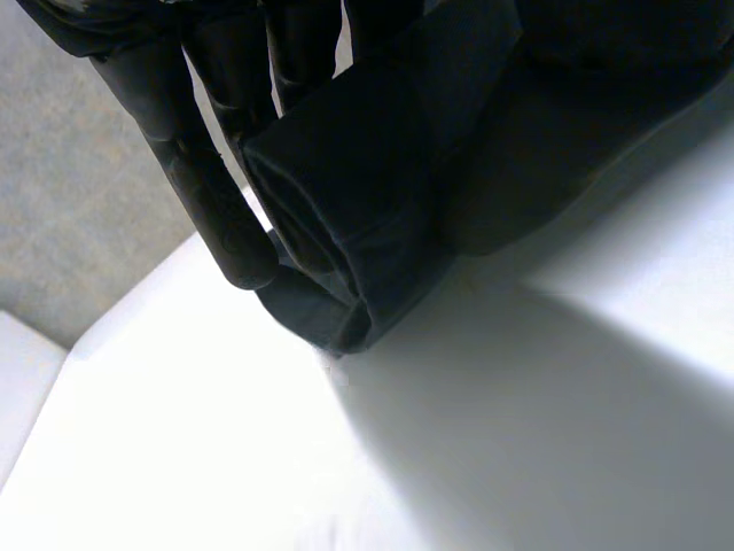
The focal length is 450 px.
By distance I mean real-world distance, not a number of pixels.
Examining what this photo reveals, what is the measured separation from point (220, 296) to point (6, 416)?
1.033ft

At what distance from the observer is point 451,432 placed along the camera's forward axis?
0.156 meters

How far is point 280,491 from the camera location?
0.597 ft

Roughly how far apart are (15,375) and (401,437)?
57.3cm

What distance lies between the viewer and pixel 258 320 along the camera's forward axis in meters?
0.303

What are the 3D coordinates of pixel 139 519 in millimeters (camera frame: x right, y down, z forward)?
(-118, 124, 230)

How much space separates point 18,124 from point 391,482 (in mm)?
630

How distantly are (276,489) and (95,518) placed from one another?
0.152 metres

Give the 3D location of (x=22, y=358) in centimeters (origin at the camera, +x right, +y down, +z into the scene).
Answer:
(-43.6, 10.0, 56.3)

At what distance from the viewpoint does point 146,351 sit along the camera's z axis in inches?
15.94

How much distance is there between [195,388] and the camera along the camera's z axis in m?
0.292

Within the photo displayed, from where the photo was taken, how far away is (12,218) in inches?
22.43

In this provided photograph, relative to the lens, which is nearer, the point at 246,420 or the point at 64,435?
the point at 246,420

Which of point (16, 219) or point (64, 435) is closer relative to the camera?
point (64, 435)

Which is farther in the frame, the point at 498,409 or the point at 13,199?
the point at 13,199

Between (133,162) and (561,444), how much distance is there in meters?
0.624

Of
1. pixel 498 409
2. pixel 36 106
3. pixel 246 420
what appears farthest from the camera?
pixel 36 106

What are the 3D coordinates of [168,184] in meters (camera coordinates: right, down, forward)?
(-0.275, -0.131, 0.617)

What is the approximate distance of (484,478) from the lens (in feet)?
0.456

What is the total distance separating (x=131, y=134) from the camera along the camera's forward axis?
1.907 feet

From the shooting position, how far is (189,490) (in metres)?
0.220

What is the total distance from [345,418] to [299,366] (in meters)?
0.056

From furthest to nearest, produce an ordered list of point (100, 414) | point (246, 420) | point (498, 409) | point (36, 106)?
point (36, 106) → point (100, 414) → point (246, 420) → point (498, 409)
